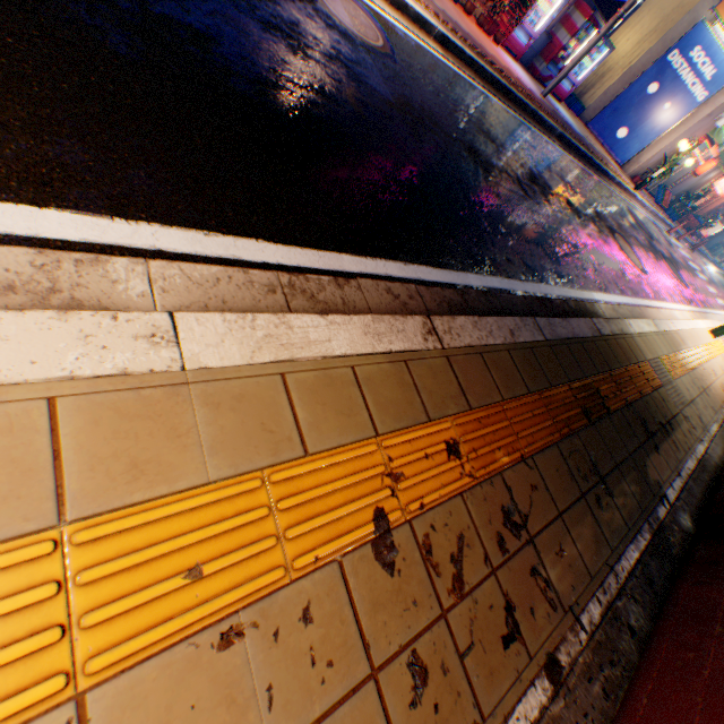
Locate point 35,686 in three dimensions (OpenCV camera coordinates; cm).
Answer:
(-65, 64, 72)

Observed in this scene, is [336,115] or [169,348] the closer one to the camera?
[169,348]

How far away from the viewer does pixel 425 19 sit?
6.45 m

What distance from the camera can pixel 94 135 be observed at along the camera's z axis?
164 cm

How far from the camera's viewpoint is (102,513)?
90 centimetres

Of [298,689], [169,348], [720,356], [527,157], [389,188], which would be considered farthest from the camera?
[720,356]

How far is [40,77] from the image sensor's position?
1.62 m

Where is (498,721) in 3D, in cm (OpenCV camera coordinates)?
(47, 123, 124)

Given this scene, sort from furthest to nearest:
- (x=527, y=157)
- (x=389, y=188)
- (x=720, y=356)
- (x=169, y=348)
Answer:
(x=720, y=356) → (x=527, y=157) → (x=389, y=188) → (x=169, y=348)

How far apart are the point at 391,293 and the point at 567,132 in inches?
503

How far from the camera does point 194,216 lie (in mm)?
1755

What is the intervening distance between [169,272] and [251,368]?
2.02 ft

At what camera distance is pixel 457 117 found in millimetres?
5430

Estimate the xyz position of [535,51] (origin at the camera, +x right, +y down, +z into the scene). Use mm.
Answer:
(5929, -10602, 12359)

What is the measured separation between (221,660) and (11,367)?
0.91 m

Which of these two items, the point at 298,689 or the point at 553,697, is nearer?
the point at 298,689

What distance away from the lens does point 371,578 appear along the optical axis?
122cm

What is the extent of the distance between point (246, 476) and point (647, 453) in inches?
137

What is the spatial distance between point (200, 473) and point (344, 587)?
0.58m

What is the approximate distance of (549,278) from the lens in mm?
4426

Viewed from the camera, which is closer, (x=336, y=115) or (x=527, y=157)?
(x=336, y=115)

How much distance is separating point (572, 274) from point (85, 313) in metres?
5.66

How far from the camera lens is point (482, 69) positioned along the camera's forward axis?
25.3ft
